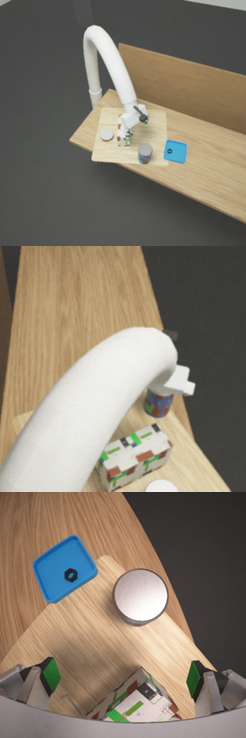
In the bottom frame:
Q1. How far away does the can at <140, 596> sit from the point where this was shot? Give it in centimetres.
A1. 19.0 cm

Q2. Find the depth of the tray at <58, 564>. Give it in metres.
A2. 0.316 m

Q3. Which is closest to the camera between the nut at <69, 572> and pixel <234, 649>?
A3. the nut at <69, 572>

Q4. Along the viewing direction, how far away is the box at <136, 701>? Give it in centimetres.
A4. 18.7 cm

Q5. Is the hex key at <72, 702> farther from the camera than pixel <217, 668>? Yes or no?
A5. no

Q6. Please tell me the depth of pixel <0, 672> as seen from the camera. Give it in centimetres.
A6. 29.8 cm

